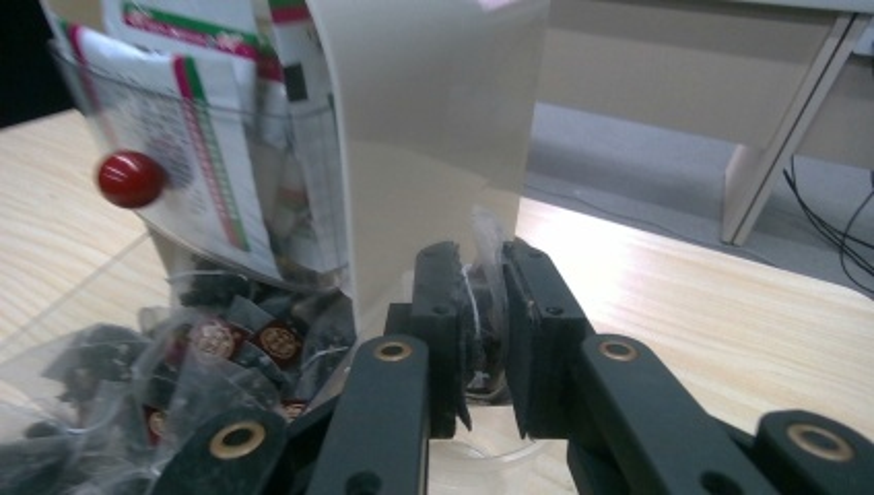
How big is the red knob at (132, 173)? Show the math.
Real size ≈ 1.7 cm
Edge pixels: (114, 205), (143, 155)
Size in pixels = √((143 − 114)² + (205 − 155)²) = 58 px
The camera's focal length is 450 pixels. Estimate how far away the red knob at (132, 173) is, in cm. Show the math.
Depth = focal length × real size / size in pixels = 450 × 1.7 / 58 = 13.2 cm
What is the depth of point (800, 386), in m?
0.249
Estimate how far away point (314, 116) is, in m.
0.116
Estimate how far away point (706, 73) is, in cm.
122.1
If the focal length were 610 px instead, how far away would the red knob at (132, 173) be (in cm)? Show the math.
Depth = focal length × real size / size in pixels = 610 × 1.7 / 58 = 17.9 cm
